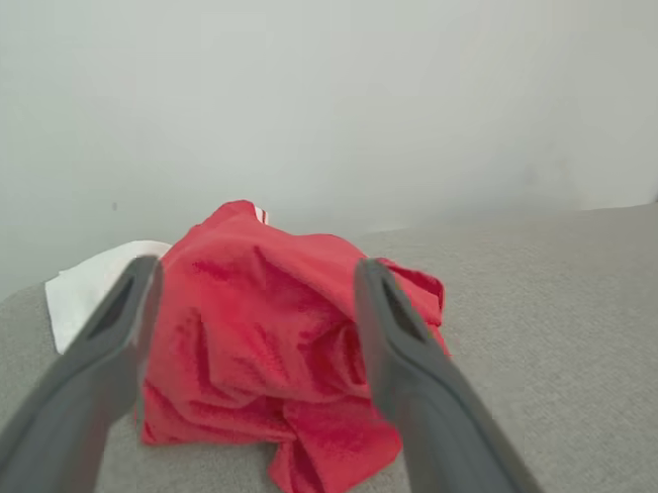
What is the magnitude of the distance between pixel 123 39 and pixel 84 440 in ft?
1.586

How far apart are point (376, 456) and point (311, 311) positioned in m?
0.072

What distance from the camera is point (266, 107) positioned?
1.890 ft

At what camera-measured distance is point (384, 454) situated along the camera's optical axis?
0.212m

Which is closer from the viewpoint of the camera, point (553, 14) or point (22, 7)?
point (22, 7)

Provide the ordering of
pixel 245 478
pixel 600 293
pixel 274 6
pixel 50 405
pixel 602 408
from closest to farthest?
pixel 50 405 < pixel 245 478 < pixel 602 408 < pixel 600 293 < pixel 274 6

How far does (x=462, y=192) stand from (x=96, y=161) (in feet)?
1.829

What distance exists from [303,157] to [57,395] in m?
0.587

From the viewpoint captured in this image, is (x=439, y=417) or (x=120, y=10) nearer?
(x=439, y=417)

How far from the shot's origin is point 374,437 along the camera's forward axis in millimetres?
211

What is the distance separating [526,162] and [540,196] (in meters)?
0.103

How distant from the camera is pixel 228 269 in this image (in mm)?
187

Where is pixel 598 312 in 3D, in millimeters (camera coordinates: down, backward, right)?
(47, -380, 191)

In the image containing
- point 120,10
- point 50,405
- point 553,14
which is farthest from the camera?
point 553,14

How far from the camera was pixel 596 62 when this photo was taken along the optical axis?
2.605 feet

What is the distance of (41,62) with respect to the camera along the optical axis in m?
0.435

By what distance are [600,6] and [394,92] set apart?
338mm

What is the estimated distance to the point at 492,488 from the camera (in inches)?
2.54

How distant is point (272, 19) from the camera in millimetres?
521

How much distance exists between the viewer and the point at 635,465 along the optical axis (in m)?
0.268

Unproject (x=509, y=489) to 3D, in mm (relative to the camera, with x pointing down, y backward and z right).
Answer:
(30, -64, 22)

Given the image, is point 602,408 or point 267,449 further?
point 602,408

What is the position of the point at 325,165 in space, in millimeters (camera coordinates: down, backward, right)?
(-109, -665, -7)
